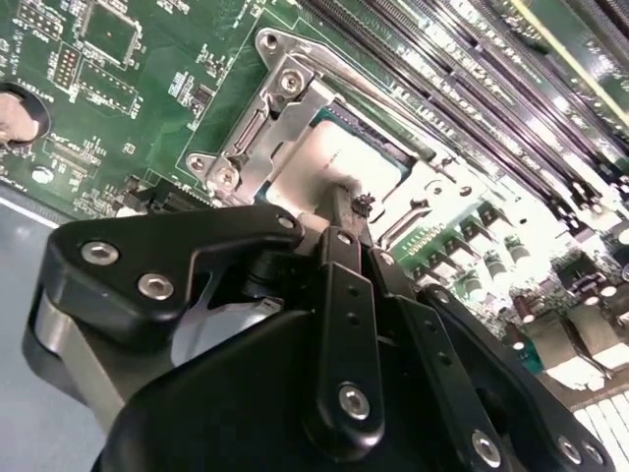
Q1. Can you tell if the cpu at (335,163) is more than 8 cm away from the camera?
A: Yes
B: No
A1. A

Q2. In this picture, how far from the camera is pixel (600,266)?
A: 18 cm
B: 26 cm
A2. A

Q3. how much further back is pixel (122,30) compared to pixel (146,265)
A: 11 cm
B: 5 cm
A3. B

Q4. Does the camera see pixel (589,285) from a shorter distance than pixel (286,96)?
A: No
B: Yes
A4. A

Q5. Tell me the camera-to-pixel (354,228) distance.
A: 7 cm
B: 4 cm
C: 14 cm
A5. C

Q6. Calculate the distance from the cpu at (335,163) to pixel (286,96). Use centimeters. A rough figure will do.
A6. 3 cm

